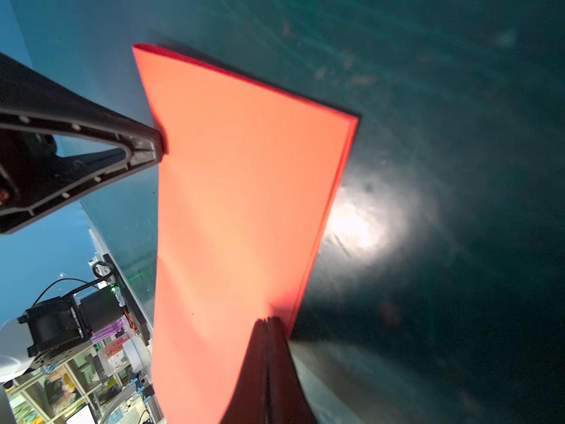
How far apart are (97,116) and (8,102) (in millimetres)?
26

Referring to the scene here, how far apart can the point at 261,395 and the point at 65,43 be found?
298 millimetres

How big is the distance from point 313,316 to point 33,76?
13.9 cm

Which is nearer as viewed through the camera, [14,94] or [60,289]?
[14,94]

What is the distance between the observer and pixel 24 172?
3.71 inches

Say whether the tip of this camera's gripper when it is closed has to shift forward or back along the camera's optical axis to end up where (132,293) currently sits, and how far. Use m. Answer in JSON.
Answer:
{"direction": "forward", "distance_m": 0.302}

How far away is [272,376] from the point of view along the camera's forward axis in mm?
70

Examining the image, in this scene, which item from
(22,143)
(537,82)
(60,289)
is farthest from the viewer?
(60,289)

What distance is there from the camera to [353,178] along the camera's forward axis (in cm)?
5.5

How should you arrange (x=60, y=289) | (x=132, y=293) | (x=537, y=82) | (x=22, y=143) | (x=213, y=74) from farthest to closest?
(x=60, y=289)
(x=132, y=293)
(x=22, y=143)
(x=213, y=74)
(x=537, y=82)

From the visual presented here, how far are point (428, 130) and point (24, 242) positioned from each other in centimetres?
84.7

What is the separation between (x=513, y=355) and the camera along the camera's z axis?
0.158 ft

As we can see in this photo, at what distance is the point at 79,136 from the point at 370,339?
0.422 feet

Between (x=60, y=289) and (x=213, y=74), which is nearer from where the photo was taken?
(x=213, y=74)

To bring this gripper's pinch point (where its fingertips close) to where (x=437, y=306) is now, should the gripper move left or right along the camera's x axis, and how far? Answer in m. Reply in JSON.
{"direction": "right", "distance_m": 0.041}

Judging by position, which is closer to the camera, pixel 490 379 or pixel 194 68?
pixel 490 379

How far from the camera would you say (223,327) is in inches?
5.18

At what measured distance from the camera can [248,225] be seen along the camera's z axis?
8.8 centimetres

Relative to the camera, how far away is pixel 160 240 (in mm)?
163

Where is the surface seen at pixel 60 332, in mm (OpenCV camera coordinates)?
(-348, 177, 356)

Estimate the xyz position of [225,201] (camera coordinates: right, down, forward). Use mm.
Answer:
(-23, -4, 93)

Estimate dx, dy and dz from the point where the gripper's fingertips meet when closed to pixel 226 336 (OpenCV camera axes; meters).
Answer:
(-0.022, 0.019, 0.035)

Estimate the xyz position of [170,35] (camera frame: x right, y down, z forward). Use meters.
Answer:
(-0.042, -0.063, 0.083)

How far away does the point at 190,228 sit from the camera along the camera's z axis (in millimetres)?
123

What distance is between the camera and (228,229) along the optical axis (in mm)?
98

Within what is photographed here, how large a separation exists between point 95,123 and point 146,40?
4.1 centimetres

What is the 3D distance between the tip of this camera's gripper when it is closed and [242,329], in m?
0.025
